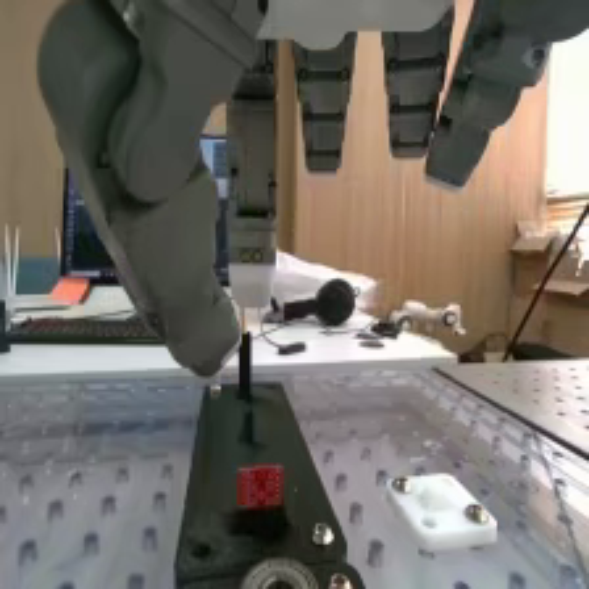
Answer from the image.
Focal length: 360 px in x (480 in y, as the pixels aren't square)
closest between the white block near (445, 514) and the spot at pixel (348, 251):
the white block near (445, 514)
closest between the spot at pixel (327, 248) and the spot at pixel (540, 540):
the spot at pixel (540, 540)
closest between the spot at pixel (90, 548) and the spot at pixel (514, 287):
the spot at pixel (90, 548)
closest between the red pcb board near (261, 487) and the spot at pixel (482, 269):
the red pcb board near (261, 487)
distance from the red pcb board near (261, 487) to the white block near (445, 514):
0.1 m
